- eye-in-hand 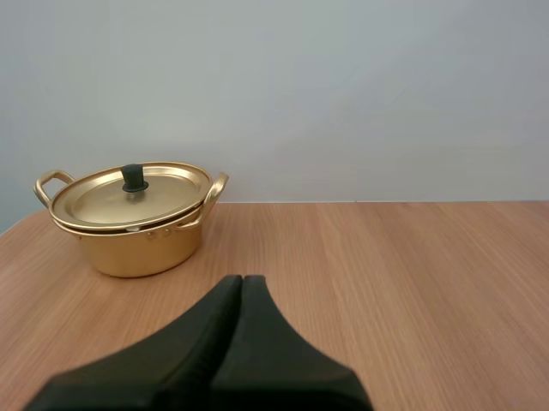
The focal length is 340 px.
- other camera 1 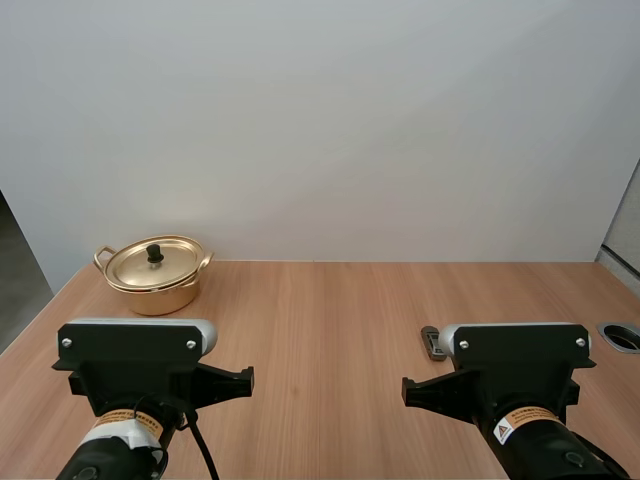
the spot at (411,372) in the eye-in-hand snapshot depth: 251 mm
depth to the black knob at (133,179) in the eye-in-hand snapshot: 355 mm
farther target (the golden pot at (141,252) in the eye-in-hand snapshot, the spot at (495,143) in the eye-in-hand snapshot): The spot at (495,143) in the eye-in-hand snapshot
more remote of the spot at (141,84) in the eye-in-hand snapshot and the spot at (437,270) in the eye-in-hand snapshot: The spot at (141,84) in the eye-in-hand snapshot
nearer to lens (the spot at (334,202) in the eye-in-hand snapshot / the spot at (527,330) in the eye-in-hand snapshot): The spot at (527,330) in the eye-in-hand snapshot
